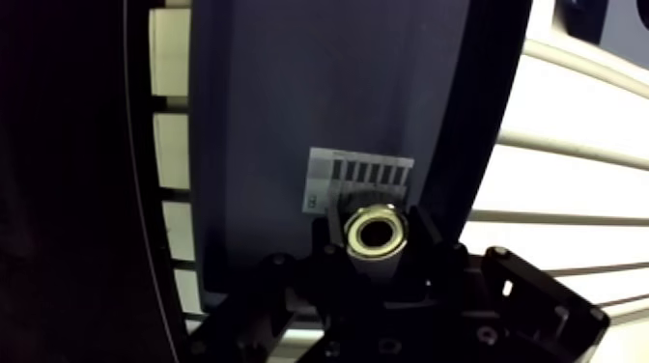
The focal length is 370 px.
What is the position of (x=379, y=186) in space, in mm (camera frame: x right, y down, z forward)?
(33, 1, 180)

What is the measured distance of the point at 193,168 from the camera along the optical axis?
0.481 ft

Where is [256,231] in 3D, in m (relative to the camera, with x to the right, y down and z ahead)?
(-0.028, 0.024, 0.191)

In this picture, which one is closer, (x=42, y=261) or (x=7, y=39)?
(x=7, y=39)

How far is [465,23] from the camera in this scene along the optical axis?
5.51 inches

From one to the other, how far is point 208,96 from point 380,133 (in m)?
0.078

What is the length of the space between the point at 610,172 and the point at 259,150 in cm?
22.8

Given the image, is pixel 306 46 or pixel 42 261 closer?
pixel 306 46

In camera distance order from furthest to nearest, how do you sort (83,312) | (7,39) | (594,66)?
1. (83,312)
2. (594,66)
3. (7,39)

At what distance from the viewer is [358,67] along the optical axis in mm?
150

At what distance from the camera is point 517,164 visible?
185 mm

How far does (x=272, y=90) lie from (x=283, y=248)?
0.086 meters

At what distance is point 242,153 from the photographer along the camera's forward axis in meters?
0.169

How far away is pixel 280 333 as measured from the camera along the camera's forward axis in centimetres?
12.3

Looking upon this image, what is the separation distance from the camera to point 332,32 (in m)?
0.142

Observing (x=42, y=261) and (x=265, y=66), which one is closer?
(x=265, y=66)

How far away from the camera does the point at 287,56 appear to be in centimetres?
14.7

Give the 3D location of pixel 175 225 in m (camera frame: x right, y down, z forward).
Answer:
(-0.075, 0.022, 0.197)

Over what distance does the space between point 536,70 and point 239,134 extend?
0.498ft

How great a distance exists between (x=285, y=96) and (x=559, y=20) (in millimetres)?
145

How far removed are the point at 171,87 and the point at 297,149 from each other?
6.5 centimetres

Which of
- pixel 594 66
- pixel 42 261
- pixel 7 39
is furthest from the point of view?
pixel 42 261

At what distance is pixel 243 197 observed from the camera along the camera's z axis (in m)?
0.180
